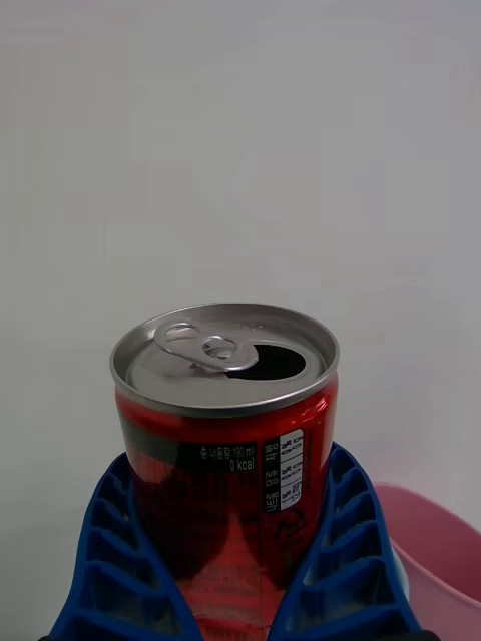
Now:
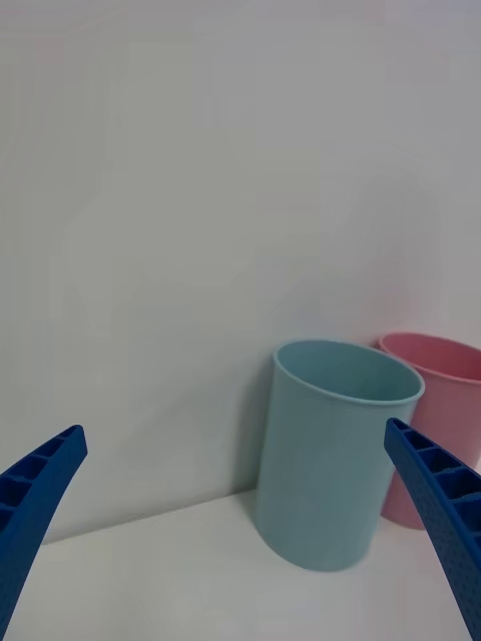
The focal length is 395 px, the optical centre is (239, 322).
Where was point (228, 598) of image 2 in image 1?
out of view
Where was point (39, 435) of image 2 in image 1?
out of view
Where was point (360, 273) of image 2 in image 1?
[364, 402]
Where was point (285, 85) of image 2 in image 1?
[327, 164]
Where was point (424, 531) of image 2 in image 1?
out of view
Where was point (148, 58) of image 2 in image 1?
[170, 87]
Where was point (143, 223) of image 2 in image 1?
[106, 272]
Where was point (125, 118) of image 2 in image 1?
[120, 145]
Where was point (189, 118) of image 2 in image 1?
[201, 167]
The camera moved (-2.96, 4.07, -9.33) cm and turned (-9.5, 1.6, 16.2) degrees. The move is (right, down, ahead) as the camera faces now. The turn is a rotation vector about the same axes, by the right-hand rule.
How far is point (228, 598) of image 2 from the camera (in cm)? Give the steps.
Same point in image 1: out of view, so can't triangulate
Depth by eye ≈ 40.0 cm
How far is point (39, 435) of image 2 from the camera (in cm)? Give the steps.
Same point in image 1: out of view, so can't triangulate
Depth by eye ≈ 39.6 cm
